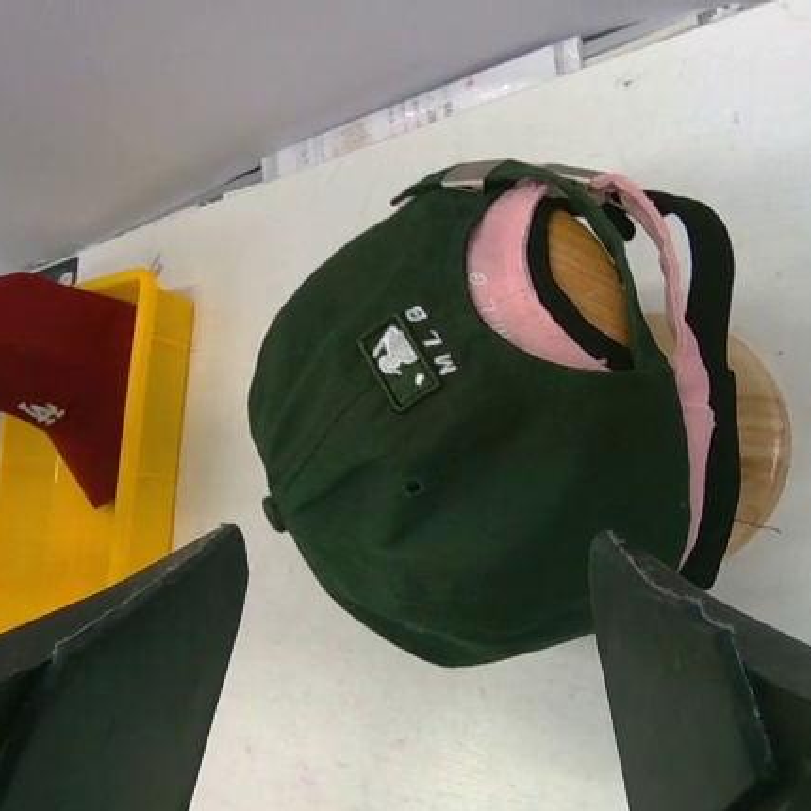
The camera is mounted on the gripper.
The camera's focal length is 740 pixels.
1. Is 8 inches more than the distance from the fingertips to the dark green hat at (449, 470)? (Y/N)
Y.
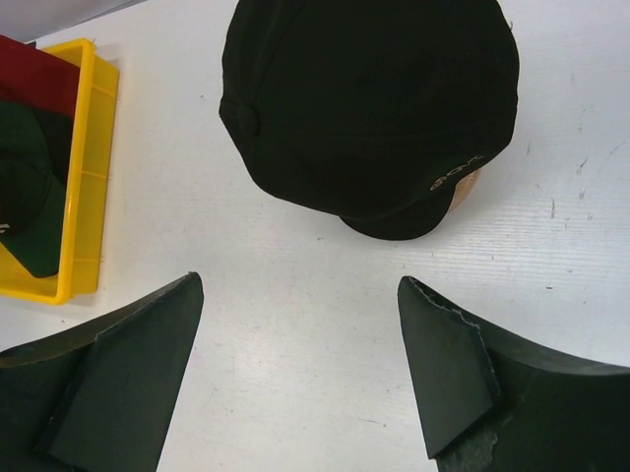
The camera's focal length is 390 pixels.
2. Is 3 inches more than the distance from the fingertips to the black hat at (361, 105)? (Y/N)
N.
